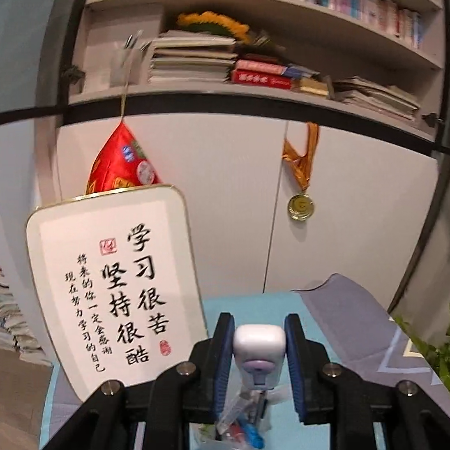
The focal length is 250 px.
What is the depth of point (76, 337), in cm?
21.1
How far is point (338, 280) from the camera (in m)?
0.55
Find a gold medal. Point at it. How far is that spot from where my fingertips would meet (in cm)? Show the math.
Where the fingertips would meet: pixel (261, 323), depth ≈ 13.1 cm
Gold medal: pixel (301, 205), depth ≈ 57.9 cm
Ahead = object depth − fingertip depth = 57.9 − 13.1 = 44.8 cm
Right of the fingertips ≈ 9.1 cm
Down from the fingertips ≈ -15.8 cm
Straight-line distance = √(ahead² + right² + down²) = √(44.8² + 9.1² + (-15.8)²) = 48.4 cm
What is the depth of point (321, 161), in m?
0.55
